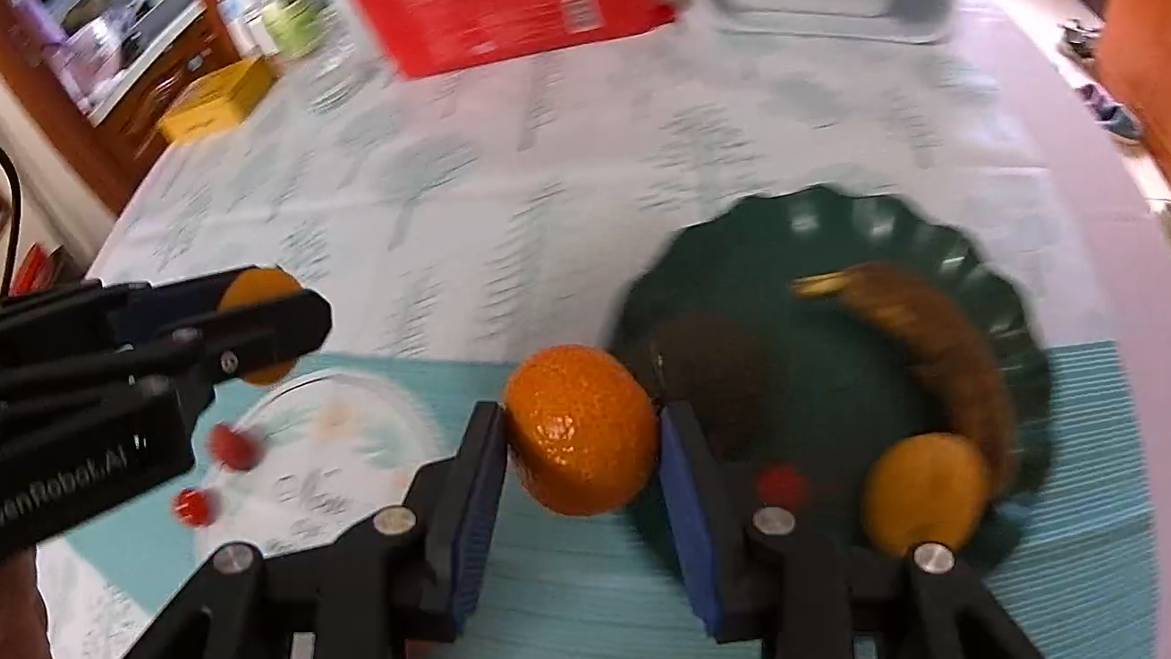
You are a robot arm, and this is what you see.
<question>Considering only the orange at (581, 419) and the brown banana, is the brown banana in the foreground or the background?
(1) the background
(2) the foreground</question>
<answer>(1) the background</answer>
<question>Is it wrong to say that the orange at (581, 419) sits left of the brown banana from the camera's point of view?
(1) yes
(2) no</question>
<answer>(2) no</answer>
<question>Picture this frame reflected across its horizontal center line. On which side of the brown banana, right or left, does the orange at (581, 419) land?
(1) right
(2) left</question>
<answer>(2) left</answer>
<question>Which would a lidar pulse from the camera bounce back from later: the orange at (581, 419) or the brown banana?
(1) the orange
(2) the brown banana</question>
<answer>(2) the brown banana</answer>
